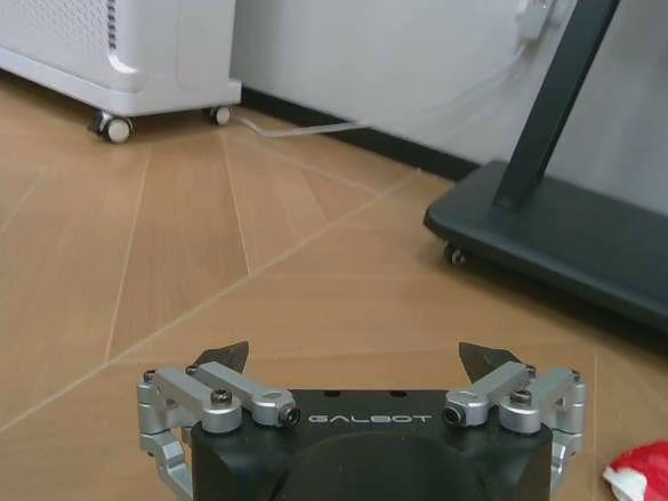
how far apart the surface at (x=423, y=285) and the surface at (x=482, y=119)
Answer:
51 cm
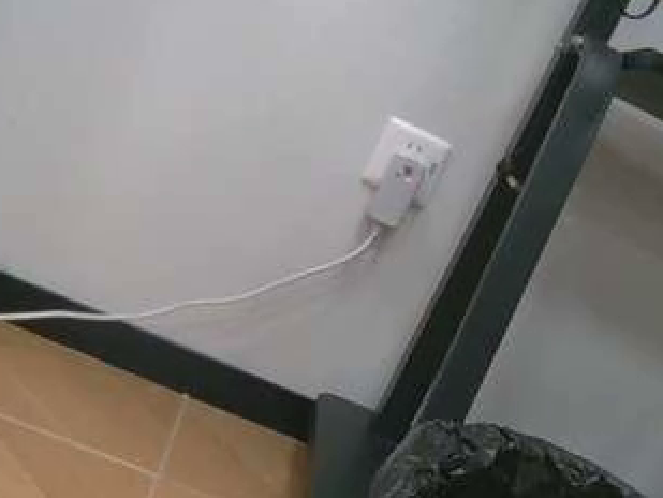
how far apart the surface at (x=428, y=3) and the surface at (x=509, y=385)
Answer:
50 cm
